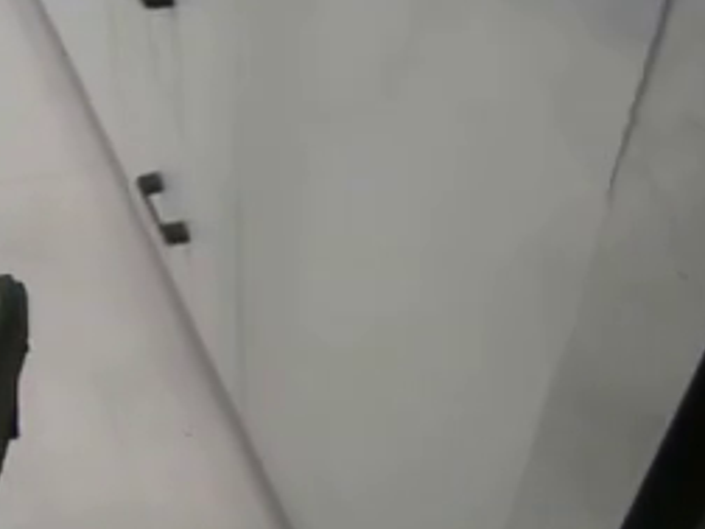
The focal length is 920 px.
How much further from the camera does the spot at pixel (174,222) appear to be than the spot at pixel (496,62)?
573 mm
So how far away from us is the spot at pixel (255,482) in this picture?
884 mm
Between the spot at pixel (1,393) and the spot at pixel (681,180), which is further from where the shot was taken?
the spot at pixel (681,180)
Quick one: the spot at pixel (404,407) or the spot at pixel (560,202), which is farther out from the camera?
the spot at pixel (404,407)
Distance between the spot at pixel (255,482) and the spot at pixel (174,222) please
267 mm
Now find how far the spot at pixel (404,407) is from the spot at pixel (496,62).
186 mm
